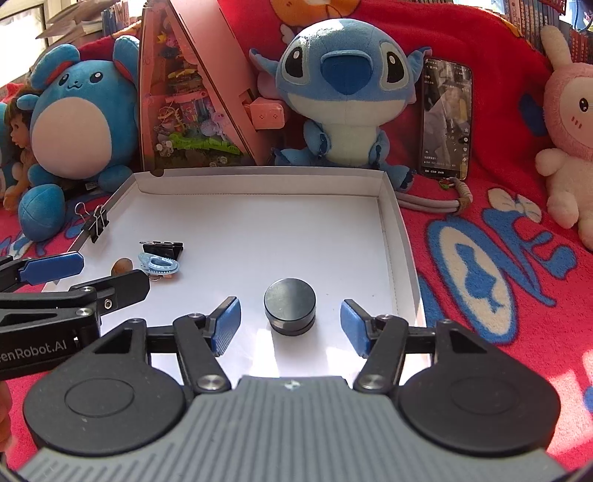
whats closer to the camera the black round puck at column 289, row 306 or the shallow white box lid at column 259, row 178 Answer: Looking at the black round puck at column 289, row 306 and the shallow white box lid at column 259, row 178, the camera sits closer to the black round puck.
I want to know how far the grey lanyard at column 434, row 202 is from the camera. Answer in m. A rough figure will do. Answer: Relative to the camera, the grey lanyard at column 434, row 202 sits at a depth of 0.26 meters.
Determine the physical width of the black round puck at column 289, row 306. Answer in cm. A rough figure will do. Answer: To grasp the black round puck at column 289, row 306, the gripper must open about 3 centimeters.
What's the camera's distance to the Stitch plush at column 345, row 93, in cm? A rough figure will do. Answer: Looking through the camera, the Stitch plush at column 345, row 93 is about 23 centimeters away.
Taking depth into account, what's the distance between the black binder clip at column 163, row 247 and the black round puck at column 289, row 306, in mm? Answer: The distance from the black binder clip at column 163, row 247 to the black round puck at column 289, row 306 is 129 millimeters.
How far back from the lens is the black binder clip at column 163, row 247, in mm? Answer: The range from the camera to the black binder clip at column 163, row 247 is 225 millimeters.
